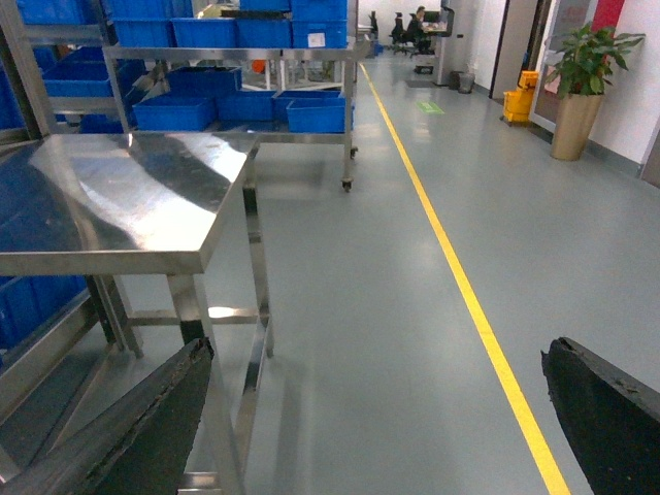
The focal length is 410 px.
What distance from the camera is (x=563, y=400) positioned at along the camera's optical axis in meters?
0.093

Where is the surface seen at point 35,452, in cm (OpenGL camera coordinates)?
(-83.3, -54.2, -114.5)

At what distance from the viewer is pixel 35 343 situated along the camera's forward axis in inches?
43.49

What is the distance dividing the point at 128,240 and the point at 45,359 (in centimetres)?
81.7

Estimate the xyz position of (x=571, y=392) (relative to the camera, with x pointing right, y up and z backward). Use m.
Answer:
(0.051, -0.030, -0.090)

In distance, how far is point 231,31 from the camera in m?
2.458

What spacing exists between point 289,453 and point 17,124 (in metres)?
1.133

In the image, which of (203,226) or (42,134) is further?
(42,134)

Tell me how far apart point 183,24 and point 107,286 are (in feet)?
6.064

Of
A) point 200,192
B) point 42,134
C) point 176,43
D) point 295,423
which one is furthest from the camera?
point 176,43

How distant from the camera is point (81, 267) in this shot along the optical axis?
0.558 meters

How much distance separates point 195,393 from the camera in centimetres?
9.0

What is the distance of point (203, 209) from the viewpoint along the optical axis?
67.5cm

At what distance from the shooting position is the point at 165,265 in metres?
0.560

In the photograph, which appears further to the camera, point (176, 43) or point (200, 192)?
point (176, 43)

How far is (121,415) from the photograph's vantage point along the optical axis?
7.2 cm

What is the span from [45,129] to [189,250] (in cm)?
81.2

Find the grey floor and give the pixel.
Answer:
(413, 309)
